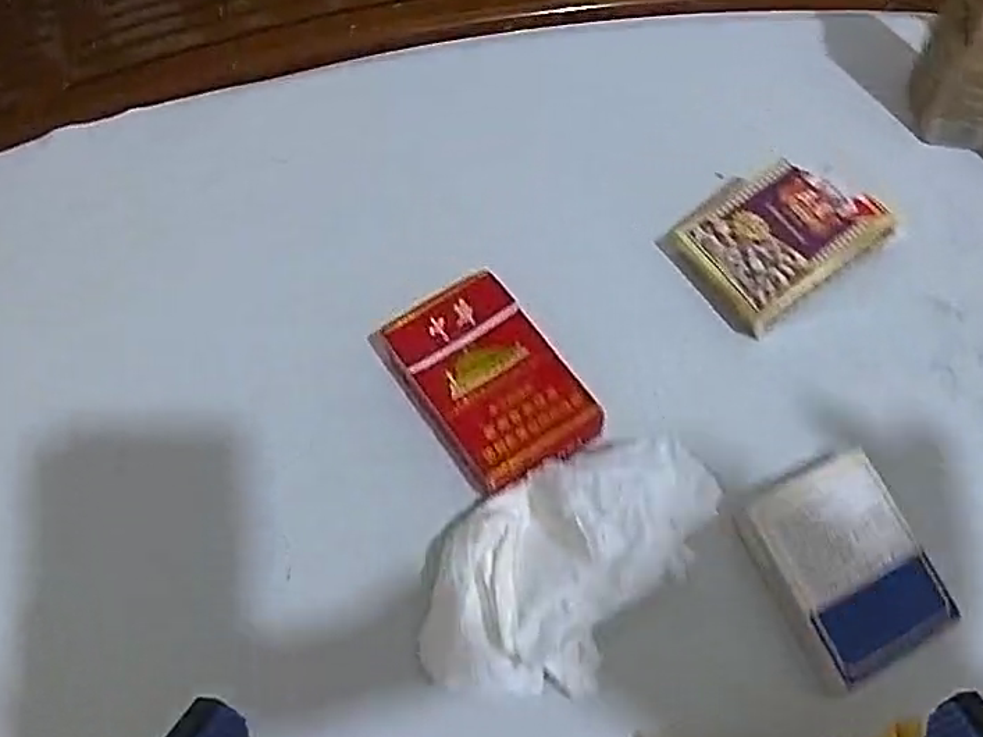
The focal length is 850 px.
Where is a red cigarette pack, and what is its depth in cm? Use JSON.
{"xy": [485, 378], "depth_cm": 33.7}
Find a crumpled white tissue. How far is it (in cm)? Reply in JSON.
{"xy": [559, 566], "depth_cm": 30.1}
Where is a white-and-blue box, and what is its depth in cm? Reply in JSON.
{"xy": [851, 566], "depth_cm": 31.4}
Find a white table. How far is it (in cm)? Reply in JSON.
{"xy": [38, 365], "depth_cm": 35.5}
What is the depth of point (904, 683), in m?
0.318
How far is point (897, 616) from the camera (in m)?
0.307
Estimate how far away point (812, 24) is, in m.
0.461
